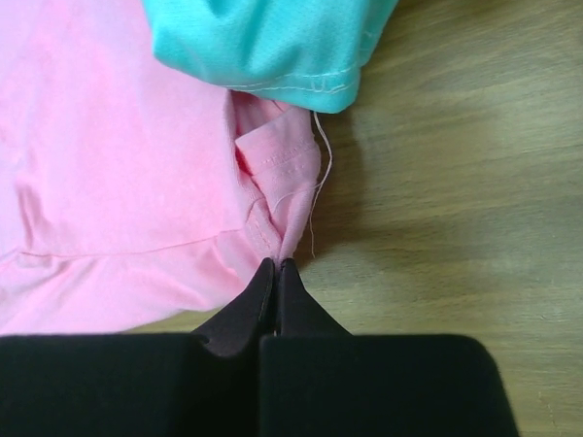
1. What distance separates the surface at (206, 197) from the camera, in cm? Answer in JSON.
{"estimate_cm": 20.6}
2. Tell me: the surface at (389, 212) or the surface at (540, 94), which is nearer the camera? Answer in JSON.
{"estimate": "surface at (540, 94)"}
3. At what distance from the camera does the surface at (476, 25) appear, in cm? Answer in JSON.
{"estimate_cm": 15.0}
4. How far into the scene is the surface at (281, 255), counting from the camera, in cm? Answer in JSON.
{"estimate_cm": 15.9}
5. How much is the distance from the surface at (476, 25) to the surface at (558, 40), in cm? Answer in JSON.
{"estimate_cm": 3.0}
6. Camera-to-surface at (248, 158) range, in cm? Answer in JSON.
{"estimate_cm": 16.4}
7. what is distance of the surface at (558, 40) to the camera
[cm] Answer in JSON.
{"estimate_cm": 14.0}
